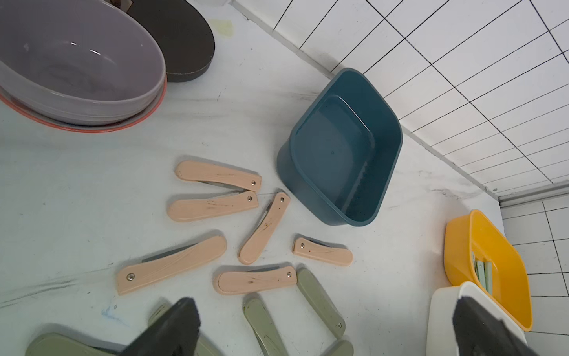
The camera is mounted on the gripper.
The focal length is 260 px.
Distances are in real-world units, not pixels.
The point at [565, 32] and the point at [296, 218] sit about 50.8 cm from each other.
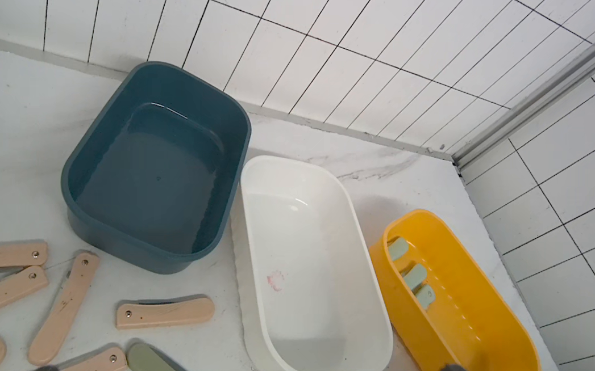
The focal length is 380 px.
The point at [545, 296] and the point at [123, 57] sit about 82.9 cm from each other.
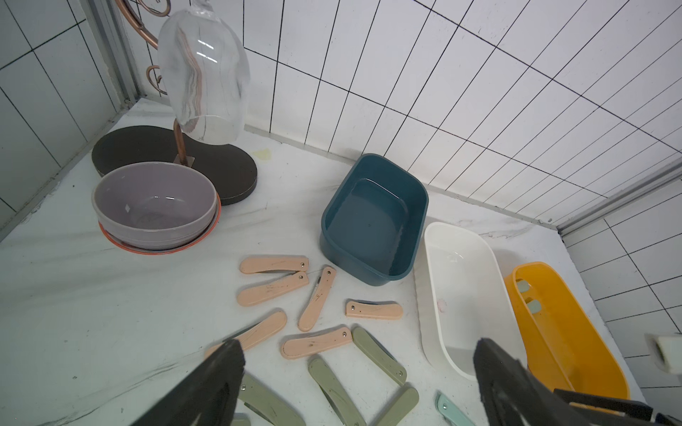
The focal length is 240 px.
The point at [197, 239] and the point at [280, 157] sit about 23.4 cm from each other.
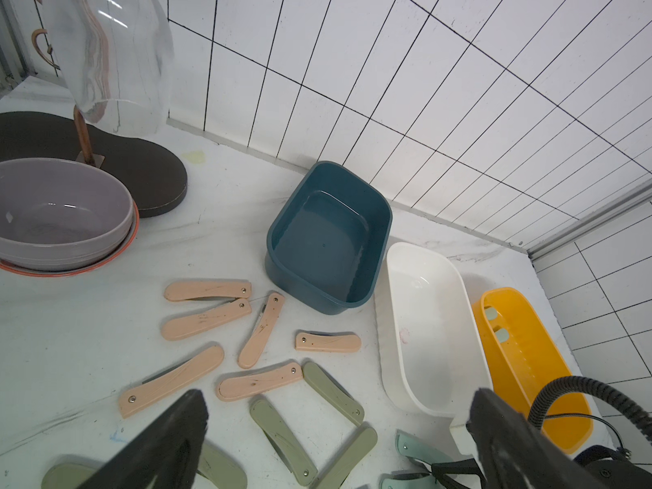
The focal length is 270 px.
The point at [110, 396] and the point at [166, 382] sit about 4.7 cm from each other.
